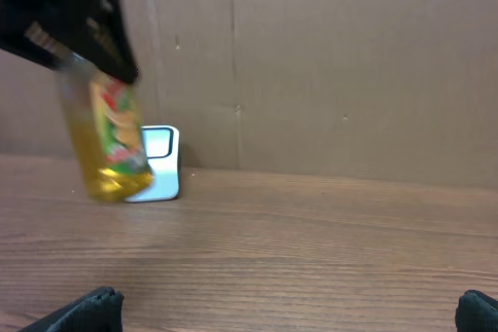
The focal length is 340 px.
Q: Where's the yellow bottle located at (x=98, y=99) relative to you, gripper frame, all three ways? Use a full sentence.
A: Seen from the gripper's frame, the fingertips reach the yellow bottle by moving 0.155 metres to the left, 0.024 metres up and 0.187 metres forward.
